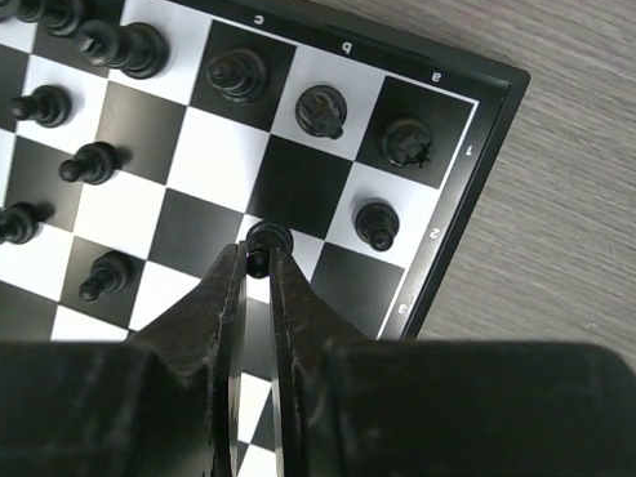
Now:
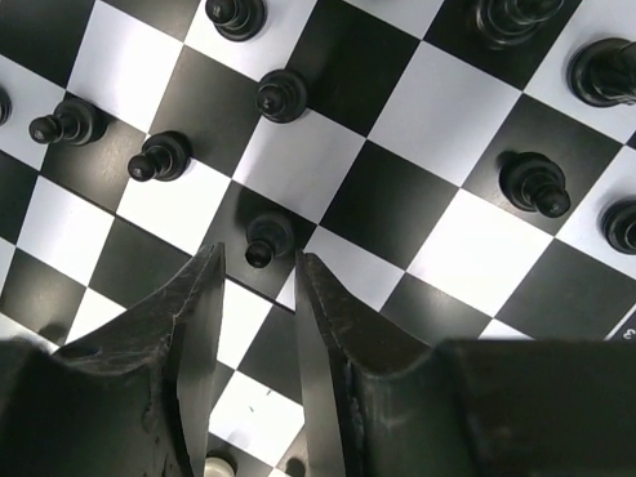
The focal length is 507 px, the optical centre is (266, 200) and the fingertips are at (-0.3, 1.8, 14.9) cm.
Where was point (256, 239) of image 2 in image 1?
[90, 280]
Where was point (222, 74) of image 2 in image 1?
[50, 153]
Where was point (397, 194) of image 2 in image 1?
[199, 225]
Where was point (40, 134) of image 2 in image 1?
out of view
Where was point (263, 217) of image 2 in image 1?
[101, 261]
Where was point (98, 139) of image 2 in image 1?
out of view
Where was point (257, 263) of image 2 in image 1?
[88, 299]
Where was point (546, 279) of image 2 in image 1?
[328, 274]
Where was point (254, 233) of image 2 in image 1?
[93, 275]
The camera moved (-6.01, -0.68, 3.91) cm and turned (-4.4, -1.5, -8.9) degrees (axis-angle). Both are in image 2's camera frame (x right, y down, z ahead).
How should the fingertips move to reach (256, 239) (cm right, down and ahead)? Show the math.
Match in image 1: (90, 280)
Lens distortion: small
Corrected for the turn = (90, 280) rotated by (4.4, 1.5, 8.9) degrees = (99, 214)
Parallax in x = 99 - 256 = -157 px
Pixels from centre = 99 - 266 = -167 px
Depth = (focal length · move right - pixels from centre · move ahead) / parallax = (507 · (-6.01) - (-167) · 3.91) / (-157) = (-3047.07 - (-652.97)) / (-157) = -2394.1 / (-157) = 15.2 cm
Right of the camera = (x - centre x) · depth / focal length = (256 - 266) · 15.2 / 507 = -0.3 cm
Down from the camera = (y - centre y) · depth / focal length = (239 - 200) · 15.2 / 507 = 1.2 cm
From the fingertips = (right, down, depth) - fingertips = (-0.3, 1.2, 15.2) - (-0.3, 1.8, 14.9) = (0.0, -0.6, 0.3) cm
Would the fingertips close on that exact spot? maybe
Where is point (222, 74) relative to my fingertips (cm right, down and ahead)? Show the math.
Match in image 1: (50, 153)
Lens distortion: small
Corrected for the turn = (50, 153) rotated by (4.4, 1.5, 8.9) degrees = (76, 82)
Parallax in x = 76 - 222 = -146 px
Pixels from centre = 76 - 266 = -190 px
Depth = (focal length · move right - pixels from centre · move ahead) / parallax = (507 · (-6.01) - (-190) · 3.91) / (-146) = (-3047.07 - (-742.9)) / (-146) = -2304.17 / (-146) = 15.8 cm
Right of the camera = (x - centre x) · depth / focal length = (222 - 266) · 15.8 / 507 = -1.4 cm
Down from the camera = (y - centre y) · depth / focal length = (74 - 200) · 15.8 / 507 = -3.9 cm
From the fingertips = (right, down, depth) - fingertips = (-1.4, -3.9, 15.8) - (-0.3, 1.8, 14.9) = (-1.1, -5.7, 0.9) cm
Would the fingertips close on that exact spot? no
